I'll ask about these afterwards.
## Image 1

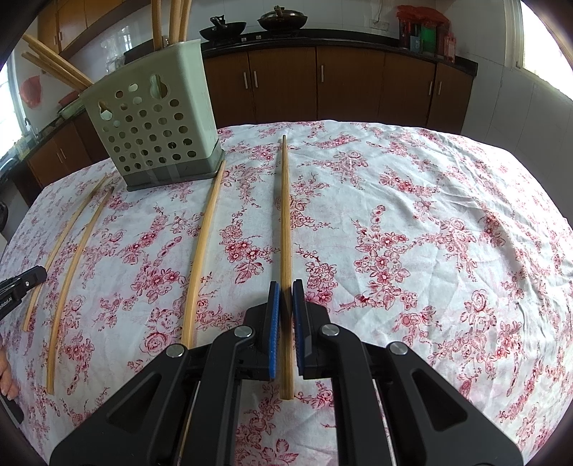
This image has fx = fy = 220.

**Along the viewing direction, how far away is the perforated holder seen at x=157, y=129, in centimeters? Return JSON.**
{"value_cm": 17.1}

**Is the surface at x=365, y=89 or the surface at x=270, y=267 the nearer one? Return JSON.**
{"value": "surface at x=270, y=267"}

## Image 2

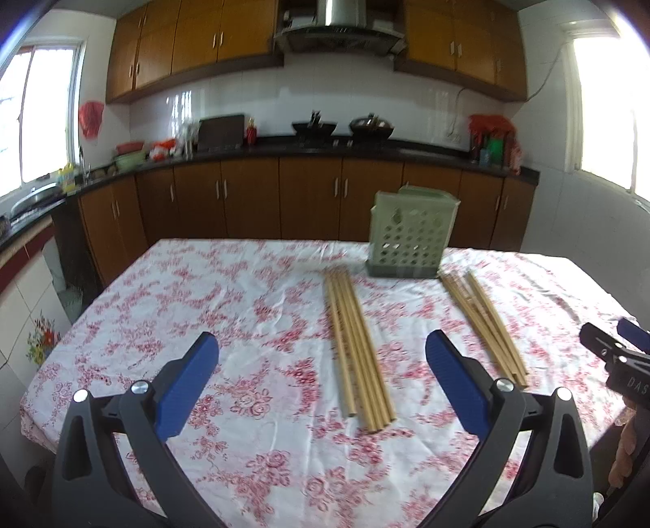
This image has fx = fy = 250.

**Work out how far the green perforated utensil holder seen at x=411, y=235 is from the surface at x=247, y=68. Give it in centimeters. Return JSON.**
{"value_cm": 204.4}

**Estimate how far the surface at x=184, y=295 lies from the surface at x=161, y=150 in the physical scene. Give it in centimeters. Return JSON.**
{"value_cm": 210.2}

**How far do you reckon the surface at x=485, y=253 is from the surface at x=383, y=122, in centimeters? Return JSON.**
{"value_cm": 133.8}

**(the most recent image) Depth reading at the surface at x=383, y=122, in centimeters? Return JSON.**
{"value_cm": 147.1}

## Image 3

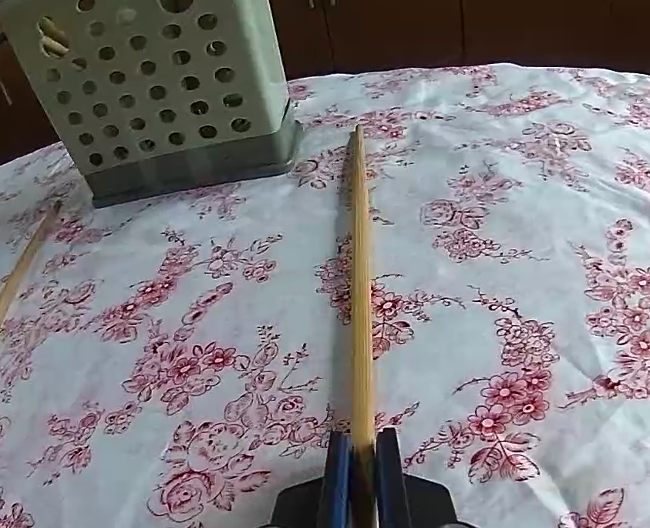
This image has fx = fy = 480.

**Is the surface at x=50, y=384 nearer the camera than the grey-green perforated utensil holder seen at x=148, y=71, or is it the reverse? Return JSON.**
{"value": "surface at x=50, y=384"}

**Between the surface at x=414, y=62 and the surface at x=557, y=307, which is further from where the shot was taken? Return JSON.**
{"value": "surface at x=414, y=62"}

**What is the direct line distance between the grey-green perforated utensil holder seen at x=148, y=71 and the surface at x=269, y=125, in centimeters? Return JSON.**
{"value_cm": 6.9}

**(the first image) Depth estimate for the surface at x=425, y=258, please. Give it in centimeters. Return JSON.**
{"value_cm": 14.0}

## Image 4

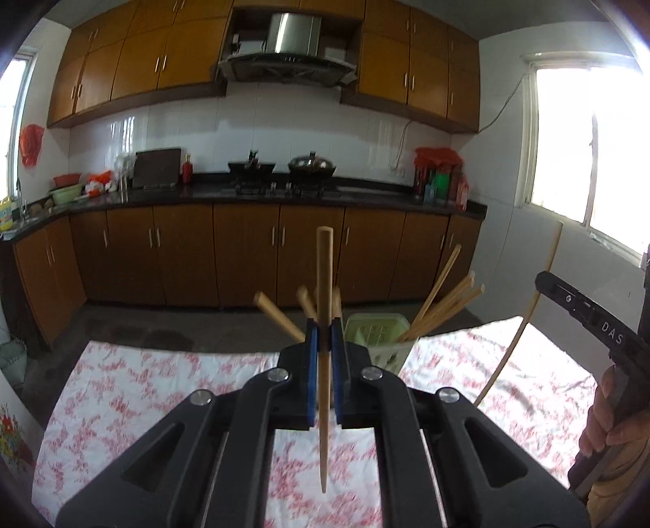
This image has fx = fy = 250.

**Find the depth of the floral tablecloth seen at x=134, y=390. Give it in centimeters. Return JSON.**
{"value_cm": 29.6}

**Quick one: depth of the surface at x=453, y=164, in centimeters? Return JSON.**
{"value_cm": 182.6}

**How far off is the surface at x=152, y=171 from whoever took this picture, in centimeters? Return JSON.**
{"value_cm": 148.6}

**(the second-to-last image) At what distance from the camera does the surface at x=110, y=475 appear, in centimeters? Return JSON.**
{"value_cm": 13.6}

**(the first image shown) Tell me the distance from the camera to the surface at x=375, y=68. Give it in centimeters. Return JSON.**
{"value_cm": 96.3}

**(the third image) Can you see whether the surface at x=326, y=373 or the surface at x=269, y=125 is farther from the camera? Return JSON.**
{"value": "surface at x=269, y=125"}

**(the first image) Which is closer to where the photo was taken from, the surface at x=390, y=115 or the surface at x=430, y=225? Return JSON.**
{"value": "surface at x=430, y=225"}

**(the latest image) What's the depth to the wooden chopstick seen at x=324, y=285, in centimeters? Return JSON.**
{"value_cm": 10.4}

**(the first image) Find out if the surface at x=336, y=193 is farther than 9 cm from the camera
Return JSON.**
{"value": true}

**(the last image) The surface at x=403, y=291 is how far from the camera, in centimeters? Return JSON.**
{"value_cm": 180.3}

